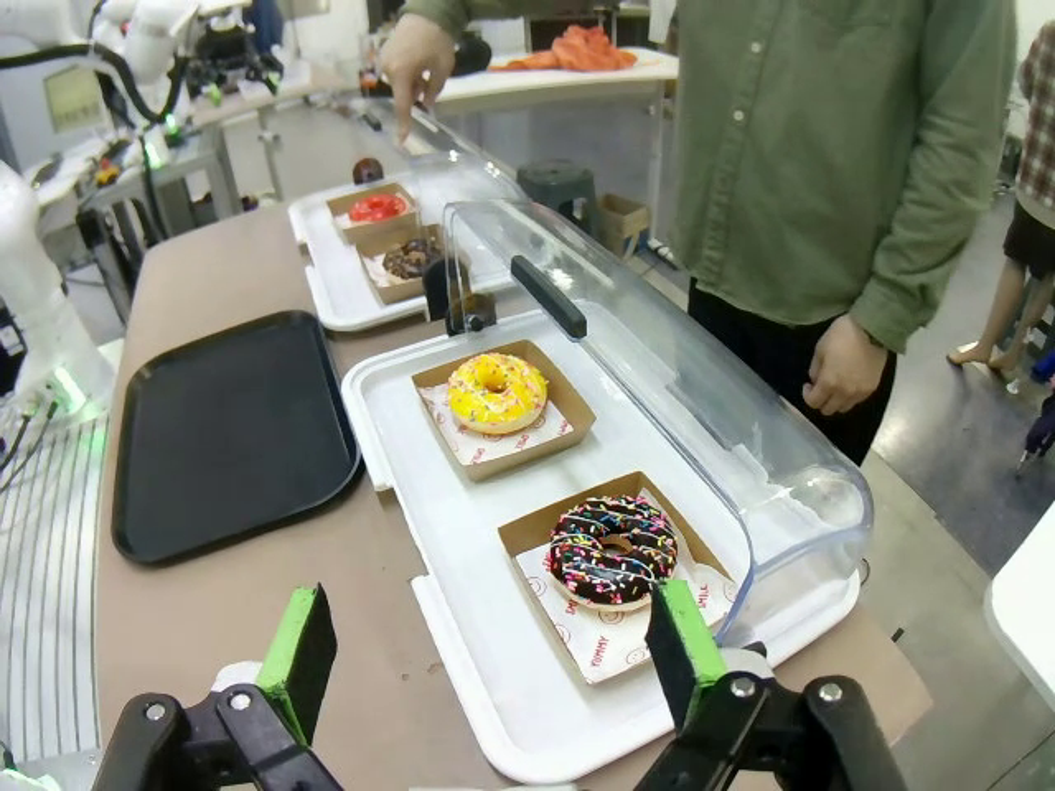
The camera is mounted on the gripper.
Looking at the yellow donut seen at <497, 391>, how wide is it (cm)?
~9.0 cm.
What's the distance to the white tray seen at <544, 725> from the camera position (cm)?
~35.5 cm.
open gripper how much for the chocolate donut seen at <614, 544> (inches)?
~3.6 in.
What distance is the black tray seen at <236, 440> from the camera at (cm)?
~56.8 cm.
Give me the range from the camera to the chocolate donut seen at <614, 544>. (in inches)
~16.3 in.
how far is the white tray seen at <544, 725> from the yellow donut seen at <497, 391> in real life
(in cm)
~31.3 cm.
